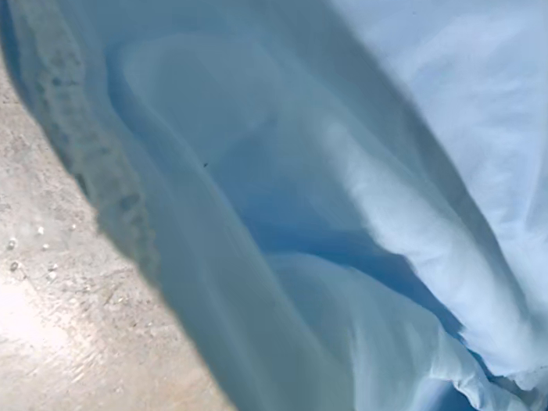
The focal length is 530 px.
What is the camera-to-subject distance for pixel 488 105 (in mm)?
231

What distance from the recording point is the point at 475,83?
0.220 meters

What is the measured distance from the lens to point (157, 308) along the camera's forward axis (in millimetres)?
243

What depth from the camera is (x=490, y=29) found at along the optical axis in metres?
0.209

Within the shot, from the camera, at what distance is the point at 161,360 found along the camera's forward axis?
0.260m

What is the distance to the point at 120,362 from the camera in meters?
0.248

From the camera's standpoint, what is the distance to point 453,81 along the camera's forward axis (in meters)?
0.215

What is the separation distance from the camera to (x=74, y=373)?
236mm

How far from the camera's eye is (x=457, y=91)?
219 millimetres

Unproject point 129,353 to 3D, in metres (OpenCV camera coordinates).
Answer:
(-0.062, 0.058, 0.248)
